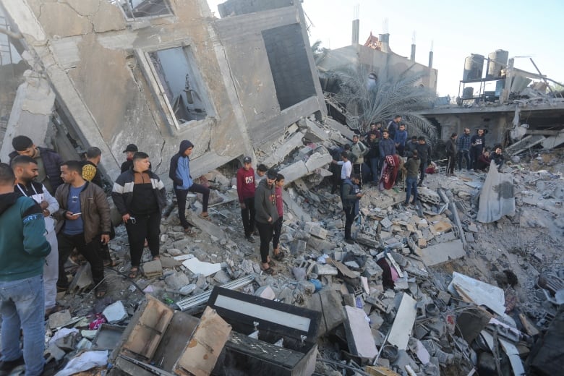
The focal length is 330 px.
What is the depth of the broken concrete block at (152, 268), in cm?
478.1
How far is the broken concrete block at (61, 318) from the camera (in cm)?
385.4
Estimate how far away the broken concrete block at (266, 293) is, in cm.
462.5
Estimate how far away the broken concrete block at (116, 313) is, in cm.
404.7
